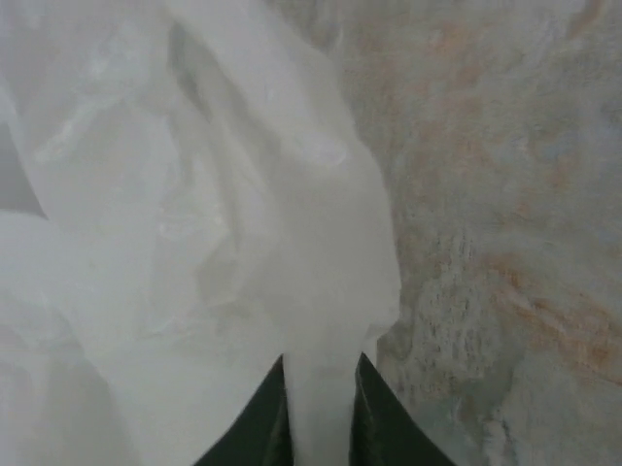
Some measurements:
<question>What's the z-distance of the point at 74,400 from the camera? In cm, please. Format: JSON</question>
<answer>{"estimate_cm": 16.5}</answer>
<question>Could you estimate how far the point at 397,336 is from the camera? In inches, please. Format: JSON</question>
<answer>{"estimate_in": 4.9}</answer>
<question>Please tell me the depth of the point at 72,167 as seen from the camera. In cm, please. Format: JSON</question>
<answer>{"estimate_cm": 20.8}</answer>
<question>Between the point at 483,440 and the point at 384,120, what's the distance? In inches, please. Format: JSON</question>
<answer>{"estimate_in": 4.4}</answer>
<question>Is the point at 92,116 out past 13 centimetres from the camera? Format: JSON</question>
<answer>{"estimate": true}</answer>
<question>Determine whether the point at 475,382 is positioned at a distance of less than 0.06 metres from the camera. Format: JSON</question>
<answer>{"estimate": false}</answer>
